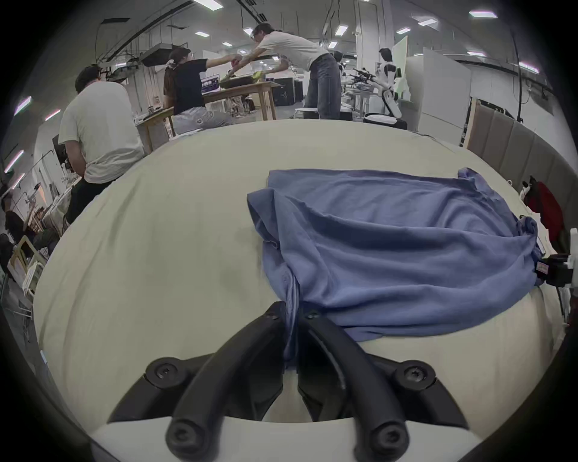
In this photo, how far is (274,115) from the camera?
1834 millimetres

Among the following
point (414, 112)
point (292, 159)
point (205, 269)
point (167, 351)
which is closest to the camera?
point (167, 351)

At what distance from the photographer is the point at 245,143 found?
1.501ft

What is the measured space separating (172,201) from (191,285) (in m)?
0.192

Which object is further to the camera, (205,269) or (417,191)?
(417,191)

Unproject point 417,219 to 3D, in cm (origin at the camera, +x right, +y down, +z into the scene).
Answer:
(15.3, -1.5, 16.8)

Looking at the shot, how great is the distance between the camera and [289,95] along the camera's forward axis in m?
5.391

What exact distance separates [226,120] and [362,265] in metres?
1.717

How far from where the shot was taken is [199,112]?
1.034 meters

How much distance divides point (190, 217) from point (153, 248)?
7.0 cm

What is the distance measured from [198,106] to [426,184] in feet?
5.324

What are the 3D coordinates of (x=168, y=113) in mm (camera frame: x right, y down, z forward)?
(-1283, -1255, 1233)

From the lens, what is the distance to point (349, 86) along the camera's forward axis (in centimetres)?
240.0

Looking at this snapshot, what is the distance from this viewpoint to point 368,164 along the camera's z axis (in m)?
0.315

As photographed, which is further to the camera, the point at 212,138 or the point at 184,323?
the point at 212,138

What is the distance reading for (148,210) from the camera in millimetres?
249

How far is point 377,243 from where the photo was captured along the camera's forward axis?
5.96 inches

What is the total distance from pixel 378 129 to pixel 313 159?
0.545 m

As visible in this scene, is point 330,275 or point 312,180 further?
point 312,180

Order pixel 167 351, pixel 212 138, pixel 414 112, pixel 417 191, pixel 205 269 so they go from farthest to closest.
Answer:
pixel 414 112 → pixel 212 138 → pixel 417 191 → pixel 205 269 → pixel 167 351

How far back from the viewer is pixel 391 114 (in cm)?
201.7

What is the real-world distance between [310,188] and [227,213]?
12.1 cm

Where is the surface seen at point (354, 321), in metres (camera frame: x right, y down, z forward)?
(0.050, 0.070, 0.115)
